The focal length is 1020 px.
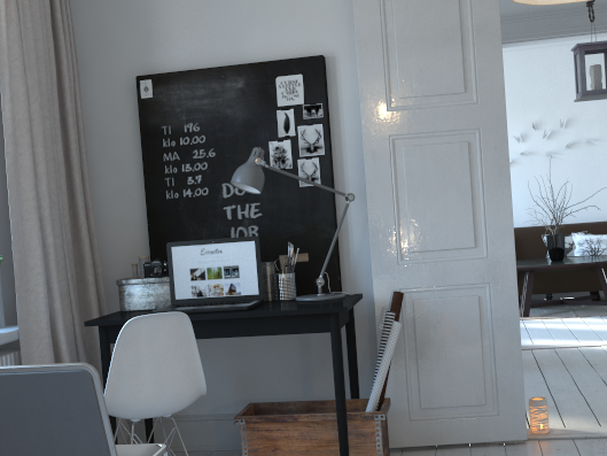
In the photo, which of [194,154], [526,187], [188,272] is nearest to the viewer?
[188,272]

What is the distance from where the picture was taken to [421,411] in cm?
482

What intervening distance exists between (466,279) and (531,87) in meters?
7.34

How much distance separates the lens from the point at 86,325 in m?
4.40

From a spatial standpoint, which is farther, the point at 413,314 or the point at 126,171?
the point at 126,171

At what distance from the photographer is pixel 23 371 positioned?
273cm

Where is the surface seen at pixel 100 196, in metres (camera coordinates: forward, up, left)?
(5.19, 0.16, 1.05)

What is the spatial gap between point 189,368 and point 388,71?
1.75m

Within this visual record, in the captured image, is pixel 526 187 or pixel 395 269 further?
pixel 526 187

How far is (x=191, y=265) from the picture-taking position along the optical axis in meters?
4.73

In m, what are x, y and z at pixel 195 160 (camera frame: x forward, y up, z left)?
(5.05, 0.34, 0.54)

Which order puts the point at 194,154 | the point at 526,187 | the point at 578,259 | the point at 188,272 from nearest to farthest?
1. the point at 188,272
2. the point at 194,154
3. the point at 578,259
4. the point at 526,187

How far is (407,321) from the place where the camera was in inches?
190

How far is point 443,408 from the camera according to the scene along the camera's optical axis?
4.82m

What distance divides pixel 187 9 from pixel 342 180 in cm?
116

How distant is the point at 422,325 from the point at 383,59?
49.4 inches

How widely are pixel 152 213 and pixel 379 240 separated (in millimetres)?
1159

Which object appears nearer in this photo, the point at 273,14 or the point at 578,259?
the point at 273,14

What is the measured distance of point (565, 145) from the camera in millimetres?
11645

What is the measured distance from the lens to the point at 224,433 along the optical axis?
5099 millimetres

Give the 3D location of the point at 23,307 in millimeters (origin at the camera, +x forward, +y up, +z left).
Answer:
(4347, -344, 1217)

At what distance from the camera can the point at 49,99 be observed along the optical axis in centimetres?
471

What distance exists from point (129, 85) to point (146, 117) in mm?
207
